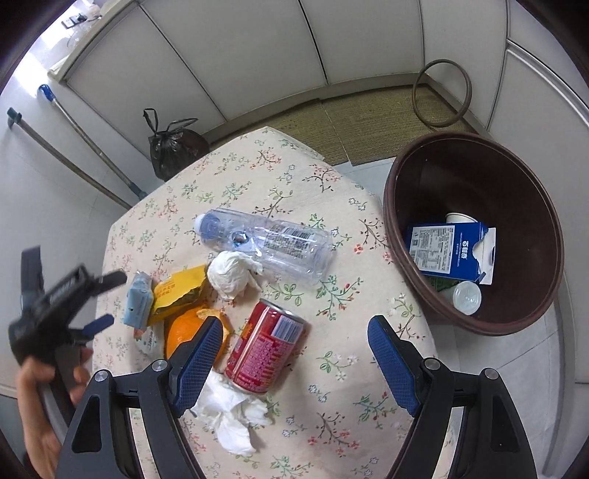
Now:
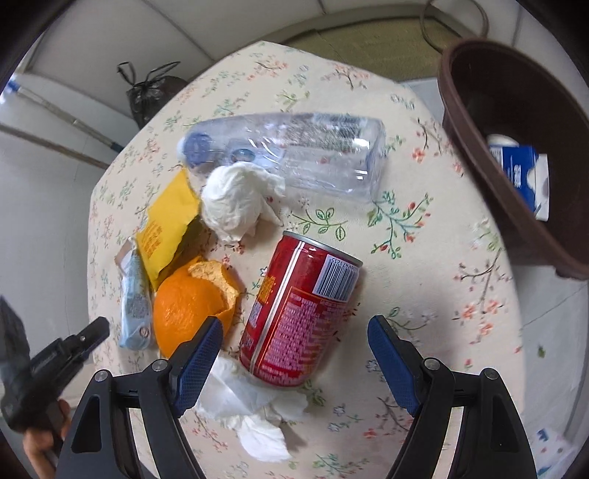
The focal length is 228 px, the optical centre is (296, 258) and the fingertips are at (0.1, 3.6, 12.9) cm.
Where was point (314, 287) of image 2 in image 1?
[272, 332]
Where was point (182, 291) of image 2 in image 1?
[190, 326]
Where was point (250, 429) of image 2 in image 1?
[225, 427]
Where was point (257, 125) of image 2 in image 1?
[250, 222]
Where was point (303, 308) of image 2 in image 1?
[265, 343]
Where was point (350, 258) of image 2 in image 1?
[297, 318]
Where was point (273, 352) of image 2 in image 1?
[246, 367]
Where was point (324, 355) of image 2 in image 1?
[278, 376]
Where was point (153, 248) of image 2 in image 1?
[164, 293]
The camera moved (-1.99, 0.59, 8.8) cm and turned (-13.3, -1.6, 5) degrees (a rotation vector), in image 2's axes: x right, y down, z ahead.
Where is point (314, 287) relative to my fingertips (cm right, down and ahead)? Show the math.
Match in image 1: (272, 332)
Lens distortion: small
With the camera's turn undone = (272, 332) rotated by (13.3, 1.6, -5) degrees = (283, 278)
Shift in x = 283 − 314 = -31 px
Pixels from centre = 283 − 296 = -13 px
Depth = (focal length × move right − pixels from centre × move ahead) / shift = (228 × (-1.99) − (-13) × 8.8) / (-31) = (-453.72 − (-114.4)) / (-31) = -339.32 / (-31) = 10.9 cm
Right of the camera = (x − centre x) × depth / focal length = (314 − 296) × 10.9 / 228 = 0.9 cm
Down from the camera = (y − centre y) × depth / focal length = (287 − 258) × 10.9 / 228 = 1.4 cm
From the fingertips = (right, down, depth) − fingertips = (0.9, 1.4, 10.9) − (0.1, 3.6, 12.9) = (0.8, -2.2, -2.0) cm
If I closed now, would that point be between the fingertips? no
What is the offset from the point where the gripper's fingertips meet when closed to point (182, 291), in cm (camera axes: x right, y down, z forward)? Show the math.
Match in image 1: (190, 326)
Lens distortion: too large to triangulate
Depth ≈ 15.2 cm
Right of the camera ≈ -8.4 cm
Down from the camera ≈ 2.4 cm
From the fingertips = (right, down, depth) − fingertips = (-8.4, 2.4, 15.2) − (0.1, 3.6, 12.9) = (-8.5, -1.2, 2.3) cm
If I closed now, would that point be between the fingertips? no
